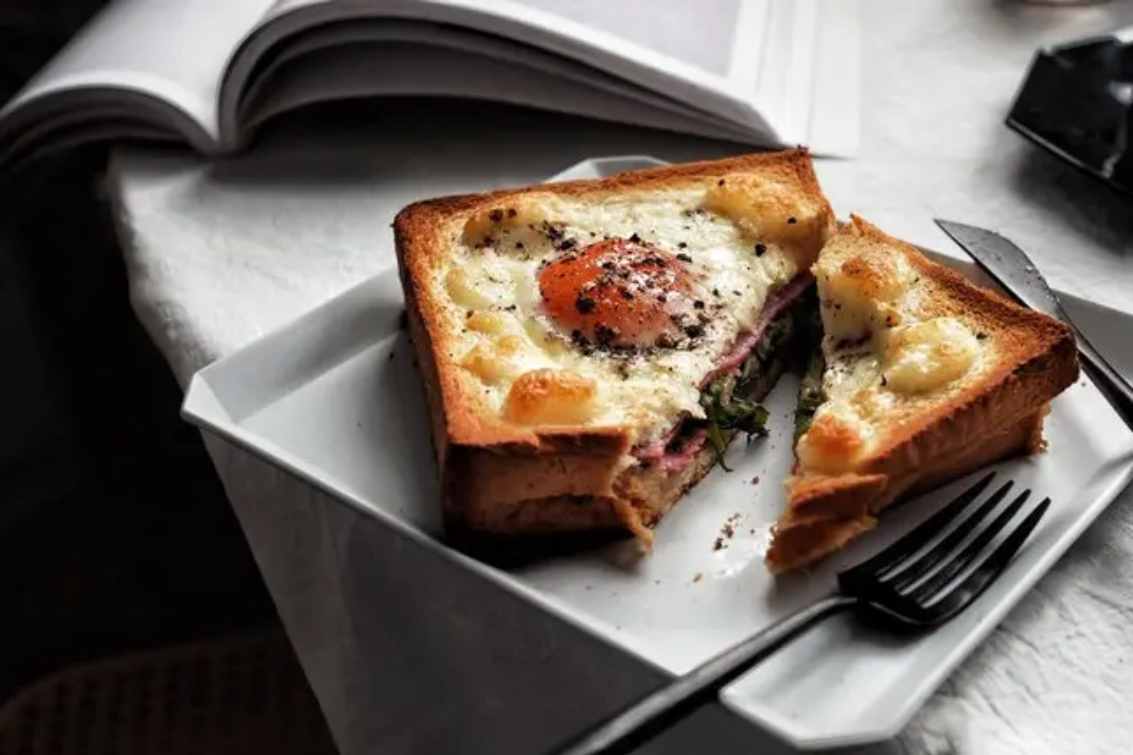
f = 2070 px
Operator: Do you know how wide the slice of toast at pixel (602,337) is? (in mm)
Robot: 123 millimetres.
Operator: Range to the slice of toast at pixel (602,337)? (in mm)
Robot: 538 millimetres.
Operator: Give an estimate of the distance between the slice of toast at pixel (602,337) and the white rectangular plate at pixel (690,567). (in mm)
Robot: 78 millimetres.
